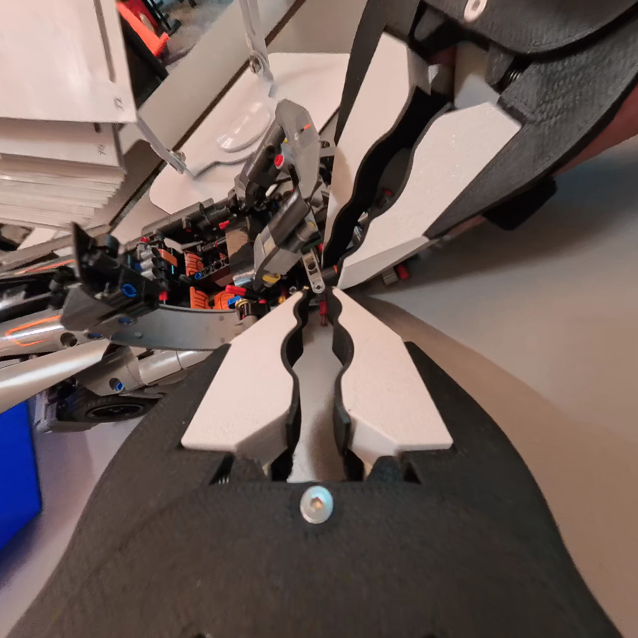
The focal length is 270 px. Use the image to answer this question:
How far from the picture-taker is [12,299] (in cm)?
14.7

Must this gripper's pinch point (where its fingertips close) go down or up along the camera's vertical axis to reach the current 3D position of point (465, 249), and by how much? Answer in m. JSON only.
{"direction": "up", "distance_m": 0.026}

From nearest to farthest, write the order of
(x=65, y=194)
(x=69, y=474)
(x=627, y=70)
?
(x=627, y=70) → (x=65, y=194) → (x=69, y=474)

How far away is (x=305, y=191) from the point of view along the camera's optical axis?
0.11m

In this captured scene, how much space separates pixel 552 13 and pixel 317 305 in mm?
147

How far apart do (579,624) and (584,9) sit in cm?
12.0

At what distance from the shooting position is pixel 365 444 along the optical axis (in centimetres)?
6.8

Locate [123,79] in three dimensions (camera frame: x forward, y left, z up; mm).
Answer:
(96, 70, 86)

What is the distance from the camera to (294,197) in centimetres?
11.4

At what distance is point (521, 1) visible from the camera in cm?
6.9

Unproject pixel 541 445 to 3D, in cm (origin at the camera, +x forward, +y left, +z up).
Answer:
(11.8, -9.8, -5.6)

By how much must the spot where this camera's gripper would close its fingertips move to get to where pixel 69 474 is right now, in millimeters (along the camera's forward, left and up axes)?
(55, 192, -136)

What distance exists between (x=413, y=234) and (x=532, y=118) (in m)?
0.04

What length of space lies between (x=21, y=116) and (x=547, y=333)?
238 mm

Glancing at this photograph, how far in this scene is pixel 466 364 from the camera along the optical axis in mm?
139

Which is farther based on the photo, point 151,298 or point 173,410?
point 151,298

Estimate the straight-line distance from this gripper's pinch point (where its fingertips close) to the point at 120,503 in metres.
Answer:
0.12

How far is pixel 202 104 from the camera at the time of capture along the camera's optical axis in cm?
34.1

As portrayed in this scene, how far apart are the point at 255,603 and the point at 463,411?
2.34 inches

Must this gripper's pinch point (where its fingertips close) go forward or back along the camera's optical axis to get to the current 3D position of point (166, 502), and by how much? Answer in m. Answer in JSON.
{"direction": "back", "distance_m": 0.099}

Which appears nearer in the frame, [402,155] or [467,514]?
[467,514]

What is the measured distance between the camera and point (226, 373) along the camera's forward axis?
3.25 inches

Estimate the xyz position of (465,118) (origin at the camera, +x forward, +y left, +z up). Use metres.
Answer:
(0.086, -0.047, 0.064)

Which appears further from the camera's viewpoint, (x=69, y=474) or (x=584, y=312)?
(x=69, y=474)

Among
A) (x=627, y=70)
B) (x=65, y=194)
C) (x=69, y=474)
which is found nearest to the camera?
(x=627, y=70)

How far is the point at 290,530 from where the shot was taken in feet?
0.15

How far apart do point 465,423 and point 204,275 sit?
0.17 meters
